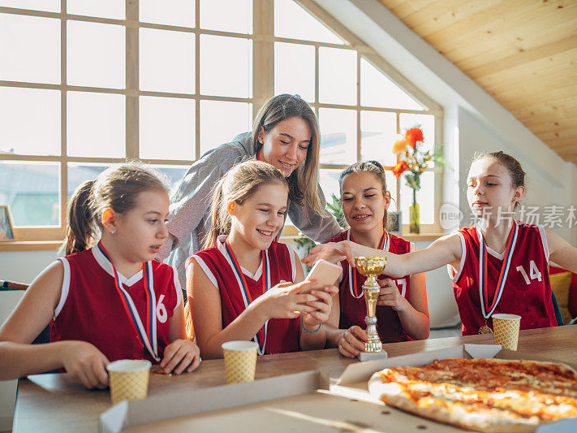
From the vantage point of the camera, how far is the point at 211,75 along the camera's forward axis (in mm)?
4176

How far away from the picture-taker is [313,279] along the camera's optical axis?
1295 mm

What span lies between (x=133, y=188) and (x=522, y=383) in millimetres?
1148

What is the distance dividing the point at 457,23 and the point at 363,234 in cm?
271

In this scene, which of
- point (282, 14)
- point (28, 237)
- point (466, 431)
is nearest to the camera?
point (466, 431)

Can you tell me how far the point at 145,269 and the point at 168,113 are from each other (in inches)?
107

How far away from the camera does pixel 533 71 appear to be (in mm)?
3981

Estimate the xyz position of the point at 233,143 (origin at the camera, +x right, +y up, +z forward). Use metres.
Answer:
(-0.24, 0.32, 2.25)

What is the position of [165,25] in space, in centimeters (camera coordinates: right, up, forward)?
(-96, 149, 401)

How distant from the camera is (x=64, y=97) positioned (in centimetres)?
377

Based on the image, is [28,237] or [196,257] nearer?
[196,257]

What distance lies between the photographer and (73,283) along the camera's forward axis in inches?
54.6

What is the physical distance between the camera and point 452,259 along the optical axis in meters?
2.09

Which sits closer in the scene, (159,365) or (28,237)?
(159,365)

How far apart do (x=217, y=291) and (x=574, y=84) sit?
3.50 meters

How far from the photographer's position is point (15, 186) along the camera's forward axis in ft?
12.0

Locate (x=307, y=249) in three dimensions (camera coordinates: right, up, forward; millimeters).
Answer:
(157, -268, 4116)

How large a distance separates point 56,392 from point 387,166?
3.96 m

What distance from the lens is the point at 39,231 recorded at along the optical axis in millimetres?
3682

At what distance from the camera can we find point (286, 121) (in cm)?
209

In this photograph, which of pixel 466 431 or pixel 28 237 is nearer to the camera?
pixel 466 431

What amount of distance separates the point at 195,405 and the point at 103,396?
0.72 feet

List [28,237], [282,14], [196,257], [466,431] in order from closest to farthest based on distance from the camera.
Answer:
[466,431]
[196,257]
[28,237]
[282,14]
